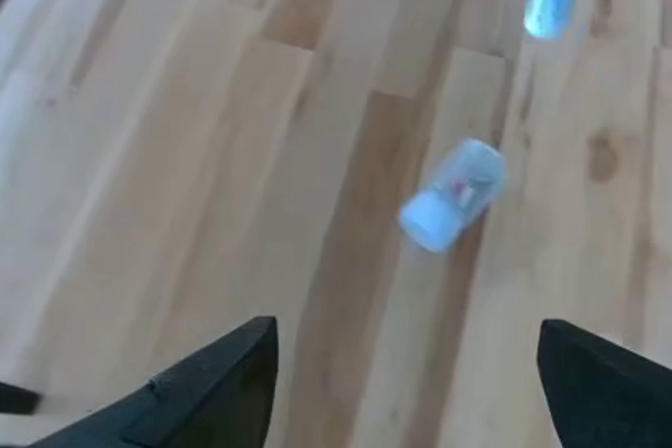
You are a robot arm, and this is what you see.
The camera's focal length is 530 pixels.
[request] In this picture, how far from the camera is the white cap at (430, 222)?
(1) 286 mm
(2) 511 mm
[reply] (1)
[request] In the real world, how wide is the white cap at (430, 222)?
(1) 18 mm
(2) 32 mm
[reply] (2)
